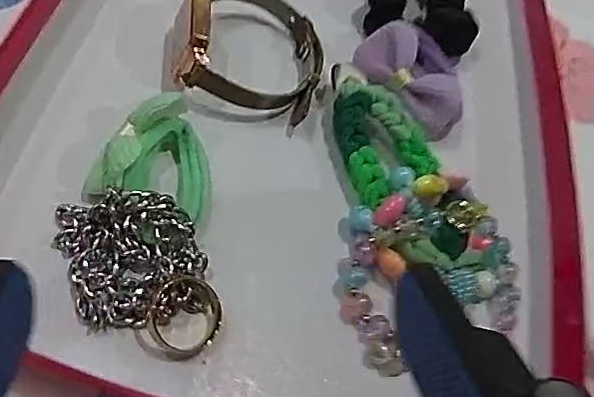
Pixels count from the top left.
To shift the view from the purple bow located at [399, 56] toward the watch located at [194, 29], should the camera pan right or left?
left
Split the photo with one vertical cut so the watch located at [194, 29] and the purple bow located at [399, 56] land in different parts: is the purple bow located at [399, 56] in the right or left part?
right
